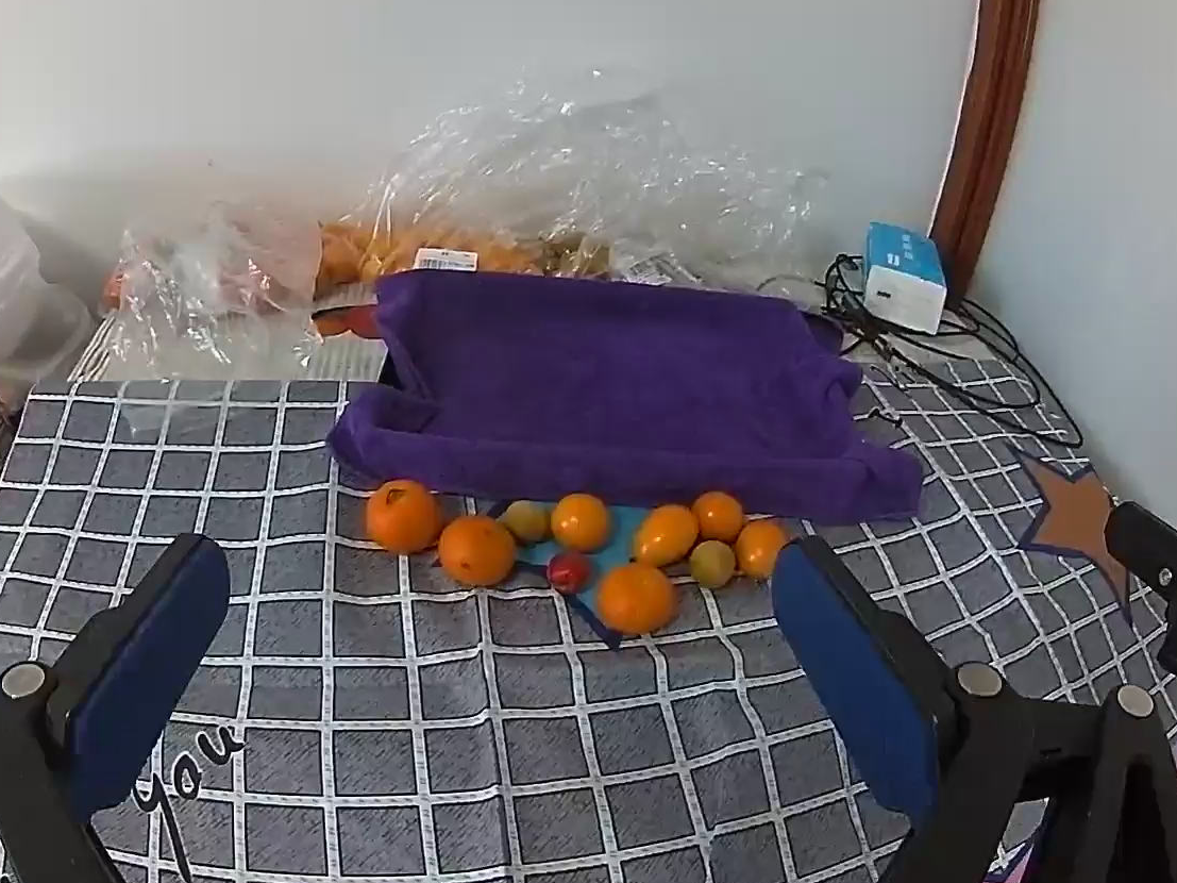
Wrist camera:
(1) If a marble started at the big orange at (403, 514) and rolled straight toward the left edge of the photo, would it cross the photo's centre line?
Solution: no
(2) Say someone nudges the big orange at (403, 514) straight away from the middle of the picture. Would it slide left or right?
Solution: left
